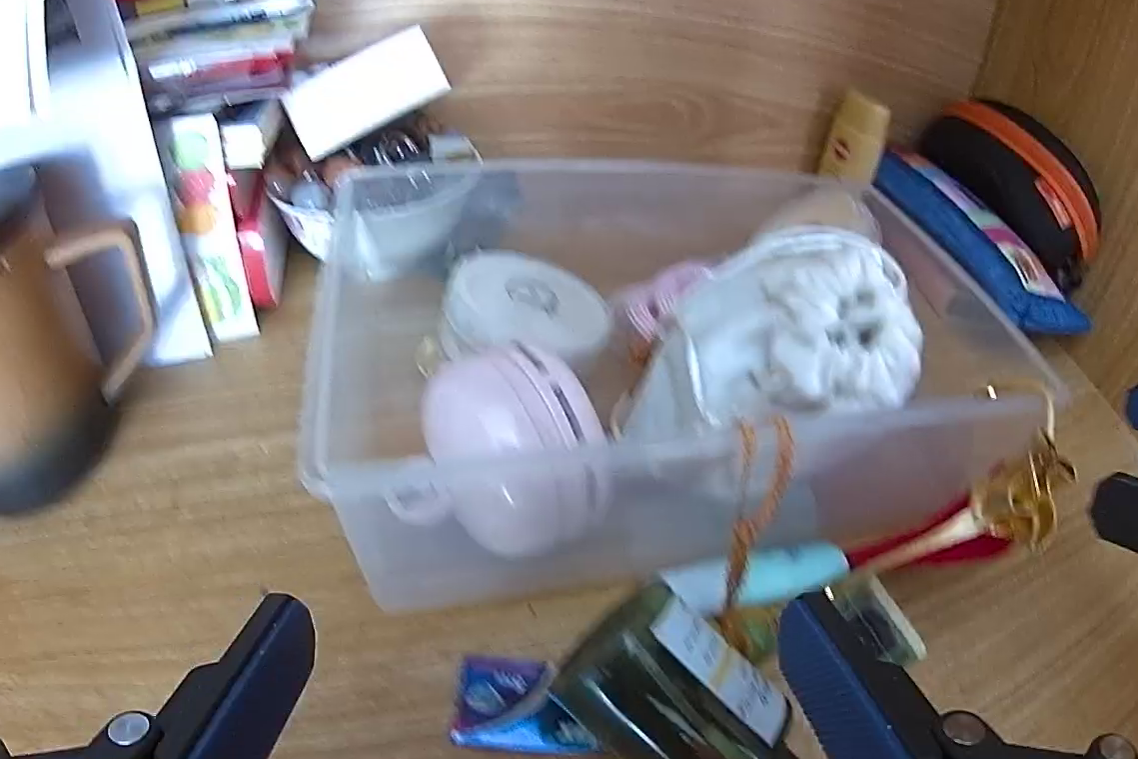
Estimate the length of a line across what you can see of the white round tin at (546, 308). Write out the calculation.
True span ≈ 6.6 cm
Endpoints: (443, 302), (612, 313)
Span in pixels = √((612 − 443)² + (313 − 302)²) = 169 px
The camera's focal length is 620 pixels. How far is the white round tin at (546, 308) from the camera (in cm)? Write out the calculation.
Distance from the camera = focal length × true span ÷ span in pixels = 620 × 6.6 ÷ 169 = 24.2 cm
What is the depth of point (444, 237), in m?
0.264
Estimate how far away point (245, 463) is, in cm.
21.4
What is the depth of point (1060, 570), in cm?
20.6
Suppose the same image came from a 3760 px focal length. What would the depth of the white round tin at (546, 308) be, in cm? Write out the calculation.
Distance from the camera = focal length × true span ÷ span in pixels = 3760 × 6.6 ÷ 169 = 146.8 cm
